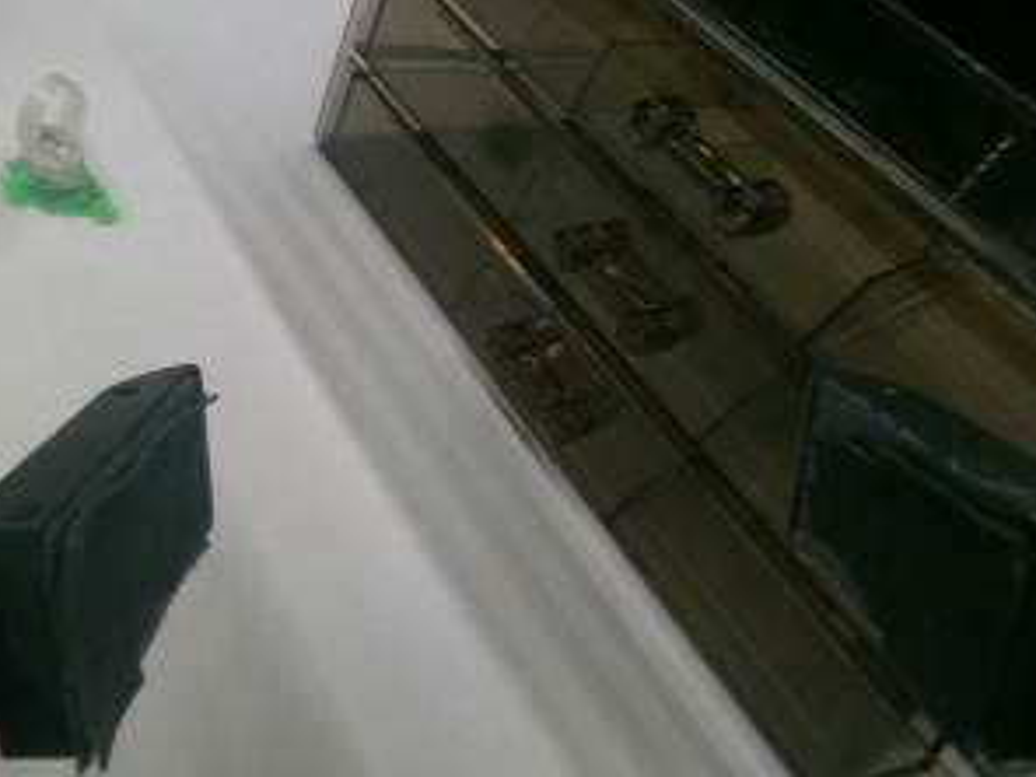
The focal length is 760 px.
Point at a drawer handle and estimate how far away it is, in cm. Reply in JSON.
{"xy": [750, 211], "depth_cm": 13.7}
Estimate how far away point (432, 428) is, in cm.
19.2
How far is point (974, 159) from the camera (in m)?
0.22
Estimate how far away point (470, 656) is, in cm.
15.7
